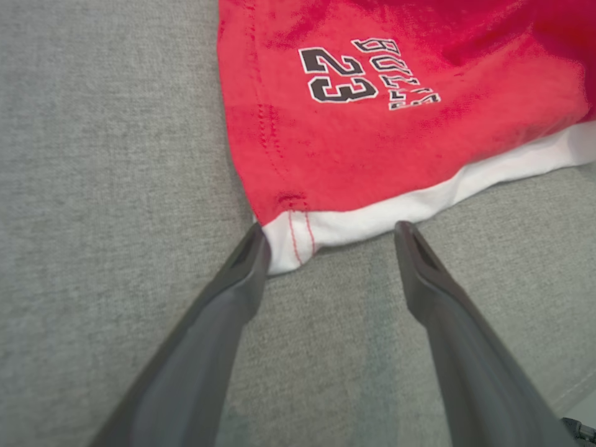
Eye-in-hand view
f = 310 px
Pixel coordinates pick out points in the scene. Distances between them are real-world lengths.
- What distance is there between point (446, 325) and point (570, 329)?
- My estimate is 11.1 centimetres.
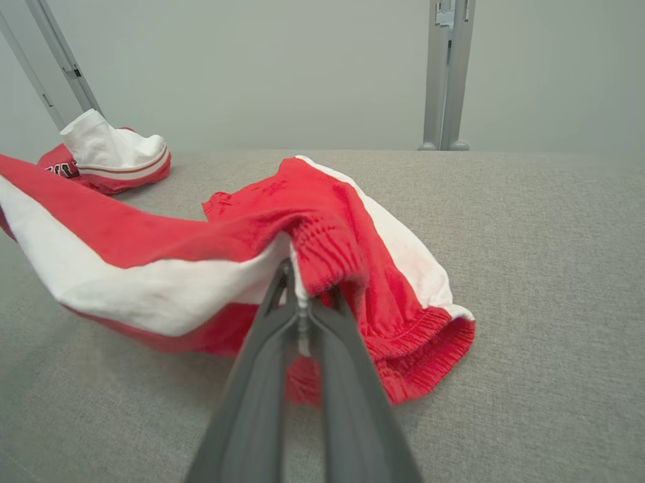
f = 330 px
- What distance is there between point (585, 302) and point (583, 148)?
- My estimate is 58.8 centimetres.
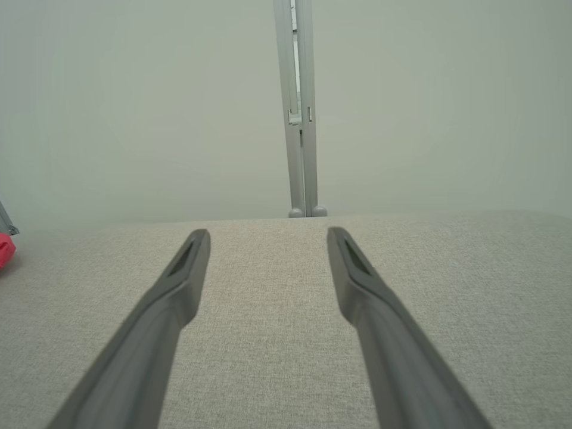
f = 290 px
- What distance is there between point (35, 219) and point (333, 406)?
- My estimate is 109.3 centimetres.
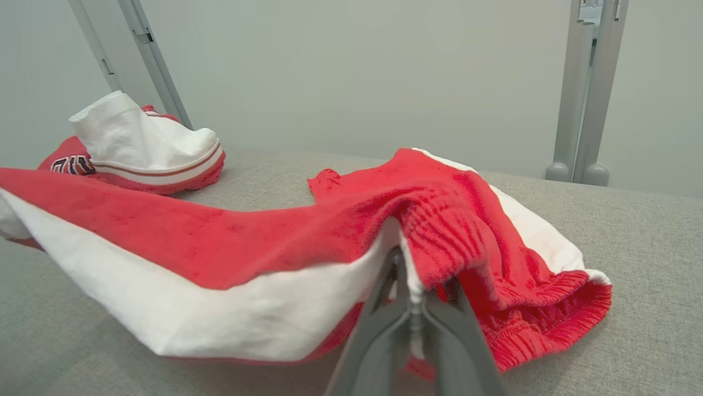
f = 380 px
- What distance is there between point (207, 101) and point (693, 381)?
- My estimate is 109.0 centimetres.
